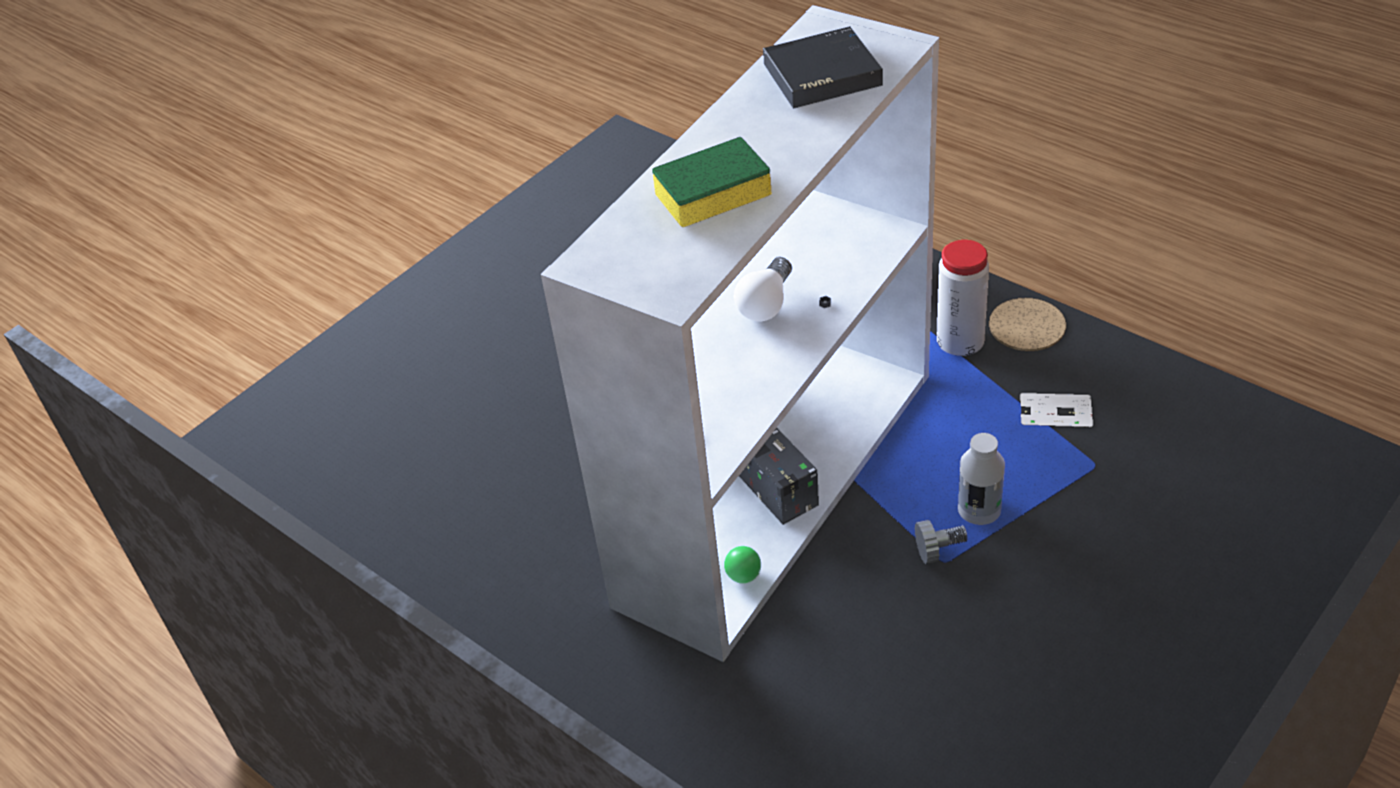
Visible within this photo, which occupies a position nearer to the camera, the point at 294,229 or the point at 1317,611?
the point at 1317,611

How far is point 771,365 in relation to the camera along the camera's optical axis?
163.5 centimetres

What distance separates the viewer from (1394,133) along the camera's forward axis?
3236 mm

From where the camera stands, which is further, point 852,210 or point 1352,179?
point 1352,179

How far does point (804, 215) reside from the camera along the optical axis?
1.81 meters

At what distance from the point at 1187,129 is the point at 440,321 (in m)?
1.90

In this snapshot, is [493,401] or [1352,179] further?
[1352,179]

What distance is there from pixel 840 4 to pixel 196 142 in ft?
5.21

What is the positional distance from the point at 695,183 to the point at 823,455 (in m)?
0.55

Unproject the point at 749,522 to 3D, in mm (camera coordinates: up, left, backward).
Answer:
(-151, -58, -1801)

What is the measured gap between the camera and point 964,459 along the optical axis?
174.6 cm

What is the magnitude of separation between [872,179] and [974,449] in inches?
13.19

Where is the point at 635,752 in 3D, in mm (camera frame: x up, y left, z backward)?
(-378, 68, -1613)

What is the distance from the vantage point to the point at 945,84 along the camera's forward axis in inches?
137.84

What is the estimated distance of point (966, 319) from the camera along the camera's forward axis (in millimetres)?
1936

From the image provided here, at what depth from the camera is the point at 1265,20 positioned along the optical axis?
3575 mm

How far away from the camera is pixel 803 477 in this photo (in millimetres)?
1759
